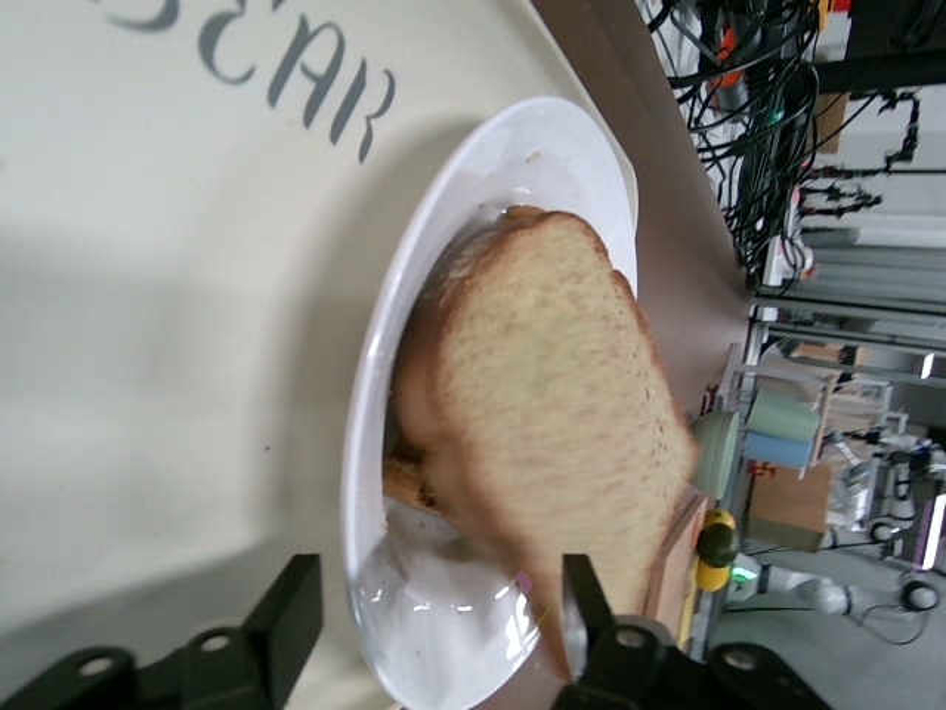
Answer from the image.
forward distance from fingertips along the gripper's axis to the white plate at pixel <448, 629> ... 0.045m
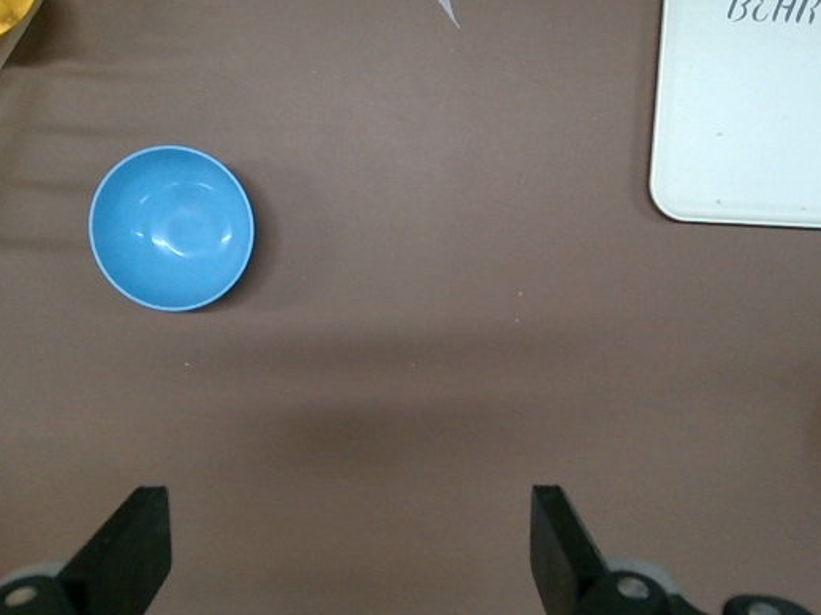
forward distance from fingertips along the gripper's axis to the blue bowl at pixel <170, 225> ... 0.376m
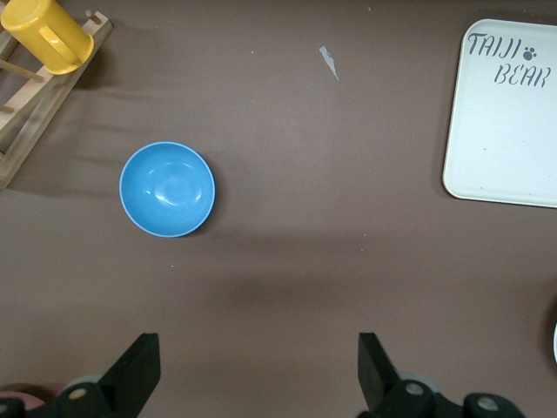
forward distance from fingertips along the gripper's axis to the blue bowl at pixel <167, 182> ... 0.351m
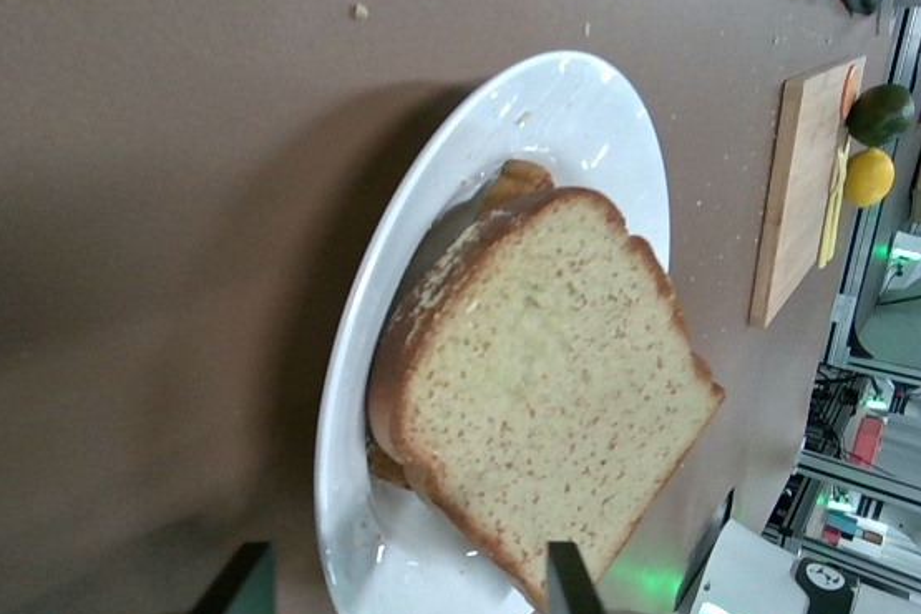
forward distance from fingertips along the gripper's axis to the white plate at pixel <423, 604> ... 0.060m
